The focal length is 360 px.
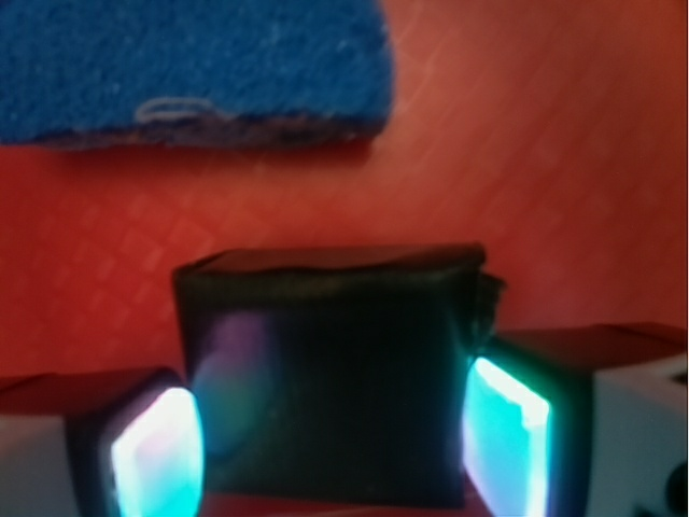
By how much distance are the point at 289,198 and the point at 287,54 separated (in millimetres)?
29

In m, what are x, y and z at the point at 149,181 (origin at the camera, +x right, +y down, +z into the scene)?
(-0.036, -0.017, 0.070)

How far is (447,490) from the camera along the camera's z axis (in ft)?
0.225

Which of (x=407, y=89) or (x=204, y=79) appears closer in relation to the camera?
(x=204, y=79)

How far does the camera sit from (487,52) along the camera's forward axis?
0.067 meters

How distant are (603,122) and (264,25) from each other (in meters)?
0.070

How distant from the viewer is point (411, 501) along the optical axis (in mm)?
69

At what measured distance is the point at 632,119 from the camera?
0.069 m

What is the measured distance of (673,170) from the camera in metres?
0.070

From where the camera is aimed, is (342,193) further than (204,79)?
Yes

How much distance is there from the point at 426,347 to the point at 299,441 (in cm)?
3.0

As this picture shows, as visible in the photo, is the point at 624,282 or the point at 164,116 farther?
the point at 624,282

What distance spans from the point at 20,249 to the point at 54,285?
0.011 m

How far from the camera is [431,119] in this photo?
6.9cm

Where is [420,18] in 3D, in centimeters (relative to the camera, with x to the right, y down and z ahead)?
(1.8, -4.7, 6.5)

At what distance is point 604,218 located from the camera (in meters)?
0.072

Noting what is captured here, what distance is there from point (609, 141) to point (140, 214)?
3.88 inches

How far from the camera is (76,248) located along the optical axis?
0.072m

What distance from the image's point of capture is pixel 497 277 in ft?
0.235

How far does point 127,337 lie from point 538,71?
10.2 cm

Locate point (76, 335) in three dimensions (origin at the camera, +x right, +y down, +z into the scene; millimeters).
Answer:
(-56, 16, 76)
